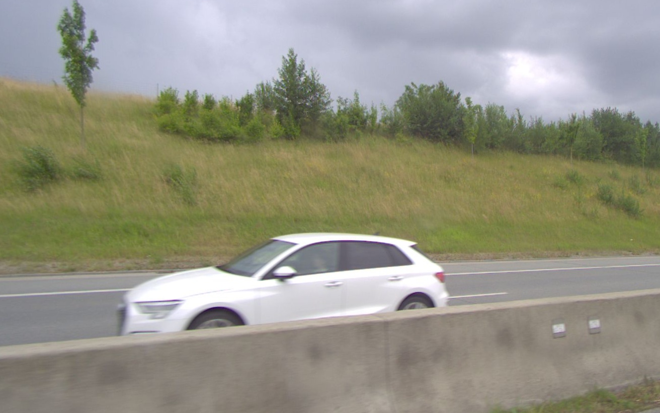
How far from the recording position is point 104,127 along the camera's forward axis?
27182 millimetres

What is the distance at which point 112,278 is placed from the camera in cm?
1290

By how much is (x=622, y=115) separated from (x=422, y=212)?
38352 millimetres

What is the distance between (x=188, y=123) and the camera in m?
28.8

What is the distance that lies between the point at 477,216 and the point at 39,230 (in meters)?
19.4

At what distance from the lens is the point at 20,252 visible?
1566 cm

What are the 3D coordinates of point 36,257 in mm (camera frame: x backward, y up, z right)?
(-15424, -1433, -8378)

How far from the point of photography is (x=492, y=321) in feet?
12.3

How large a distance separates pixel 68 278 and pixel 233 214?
28.0 feet

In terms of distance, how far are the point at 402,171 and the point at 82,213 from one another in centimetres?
1757

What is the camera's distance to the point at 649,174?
42.7 meters

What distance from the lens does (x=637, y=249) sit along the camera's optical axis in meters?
25.4

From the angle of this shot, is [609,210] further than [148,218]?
Yes

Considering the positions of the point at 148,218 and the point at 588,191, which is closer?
the point at 148,218

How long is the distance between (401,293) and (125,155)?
20.3m

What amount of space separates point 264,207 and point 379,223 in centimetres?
518

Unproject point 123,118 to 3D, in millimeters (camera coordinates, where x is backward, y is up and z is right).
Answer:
(-29195, 4645, -11287)

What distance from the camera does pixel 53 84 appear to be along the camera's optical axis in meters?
31.3

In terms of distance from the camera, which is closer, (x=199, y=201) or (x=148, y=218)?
(x=148, y=218)

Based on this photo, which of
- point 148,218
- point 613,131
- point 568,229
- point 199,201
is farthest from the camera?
point 613,131

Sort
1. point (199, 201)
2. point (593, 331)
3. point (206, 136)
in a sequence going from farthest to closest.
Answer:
point (206, 136) > point (199, 201) > point (593, 331)

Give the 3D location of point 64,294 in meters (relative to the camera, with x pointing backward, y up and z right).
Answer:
(-10.39, -1.67, -5.15)

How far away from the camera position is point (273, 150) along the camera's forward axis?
2866 cm
